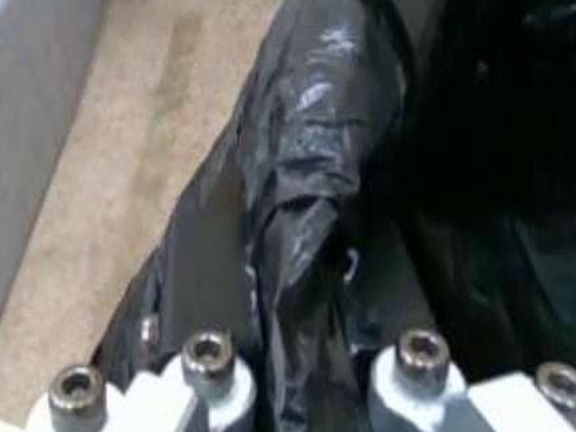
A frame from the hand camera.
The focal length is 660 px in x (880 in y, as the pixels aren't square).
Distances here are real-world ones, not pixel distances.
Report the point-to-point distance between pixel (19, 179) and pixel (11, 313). 4.6 inches.
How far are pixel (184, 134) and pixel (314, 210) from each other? 26.8 inches.
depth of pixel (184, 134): 30.2 inches.
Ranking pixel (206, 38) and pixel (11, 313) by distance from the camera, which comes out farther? Pixel (206, 38).
